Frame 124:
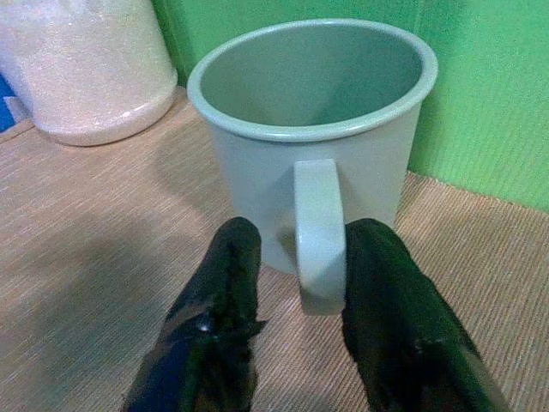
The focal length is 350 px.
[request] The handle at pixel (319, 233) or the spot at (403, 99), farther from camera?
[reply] the spot at (403, 99)
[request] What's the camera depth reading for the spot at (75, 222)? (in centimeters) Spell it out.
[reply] twenty centimetres
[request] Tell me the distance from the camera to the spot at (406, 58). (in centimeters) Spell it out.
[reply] thirteen centimetres
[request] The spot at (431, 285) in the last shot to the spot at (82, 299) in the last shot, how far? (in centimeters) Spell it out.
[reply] sixteen centimetres
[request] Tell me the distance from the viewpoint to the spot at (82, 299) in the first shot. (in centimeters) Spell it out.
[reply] seventeen centimetres
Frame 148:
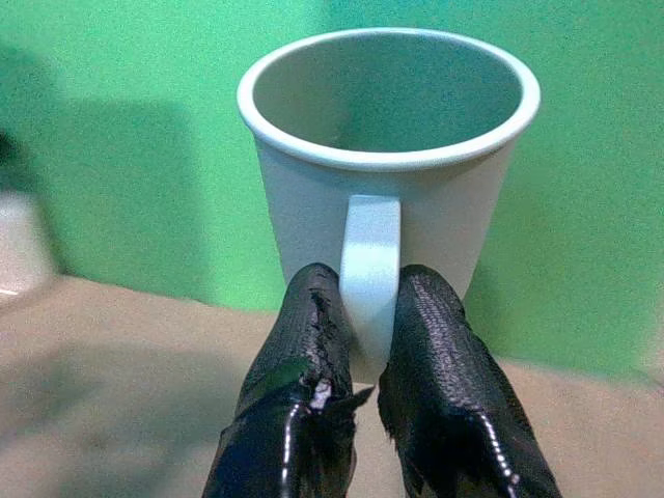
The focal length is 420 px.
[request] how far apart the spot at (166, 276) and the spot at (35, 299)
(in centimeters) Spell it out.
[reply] fourteen centimetres
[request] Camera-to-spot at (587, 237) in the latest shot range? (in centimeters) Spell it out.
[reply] twenty-four centimetres
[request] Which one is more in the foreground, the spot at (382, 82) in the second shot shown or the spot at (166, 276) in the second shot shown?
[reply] the spot at (382, 82) in the second shot shown
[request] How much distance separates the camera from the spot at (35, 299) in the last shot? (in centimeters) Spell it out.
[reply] forty centimetres
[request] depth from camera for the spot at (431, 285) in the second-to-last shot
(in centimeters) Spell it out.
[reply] seven centimetres
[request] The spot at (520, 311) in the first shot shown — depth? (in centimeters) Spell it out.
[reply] fourteen centimetres
